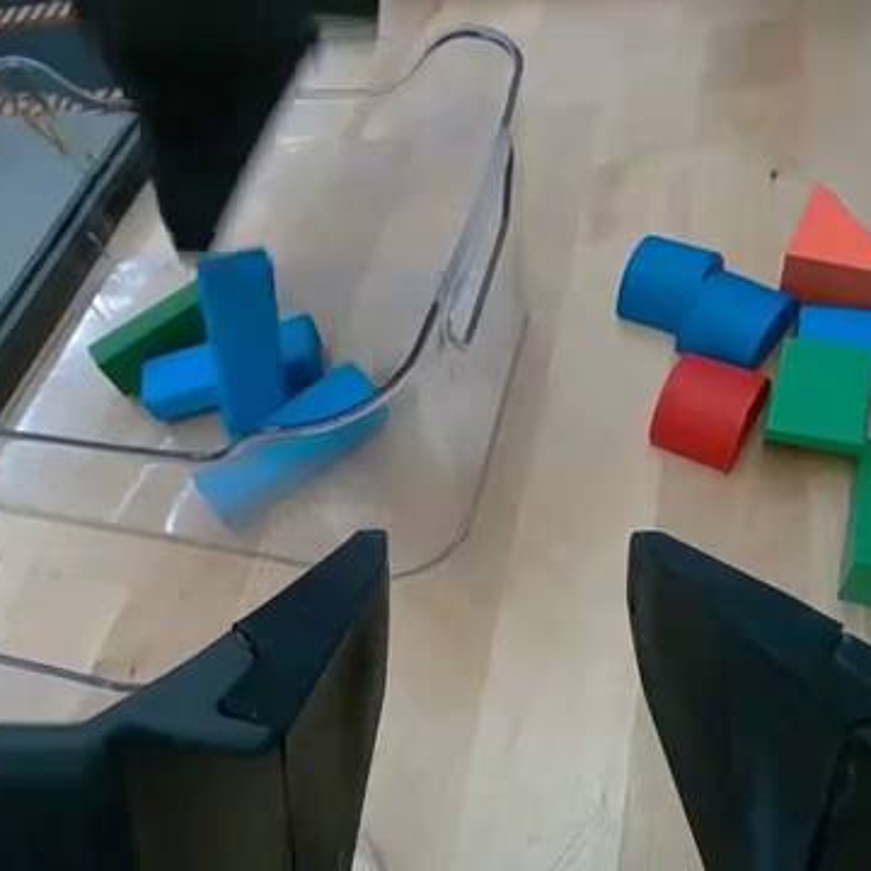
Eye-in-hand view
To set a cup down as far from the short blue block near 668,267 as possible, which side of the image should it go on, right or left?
Left.
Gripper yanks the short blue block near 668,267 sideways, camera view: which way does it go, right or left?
Left.
